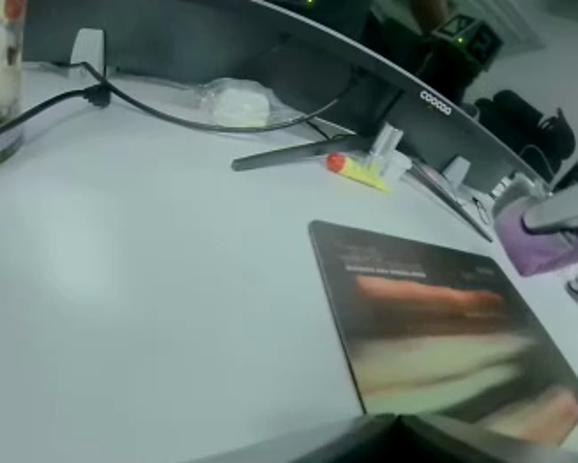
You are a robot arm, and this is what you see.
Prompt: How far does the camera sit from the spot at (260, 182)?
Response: Maybe 22.2 cm.

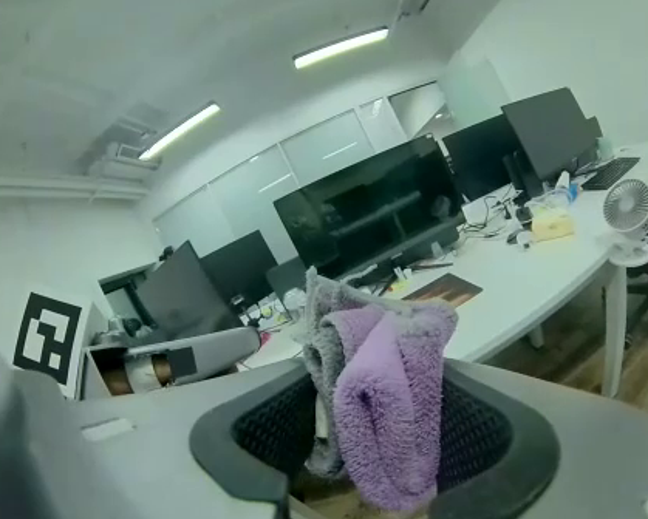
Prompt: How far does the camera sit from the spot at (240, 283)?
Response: Maybe 134.9 cm.

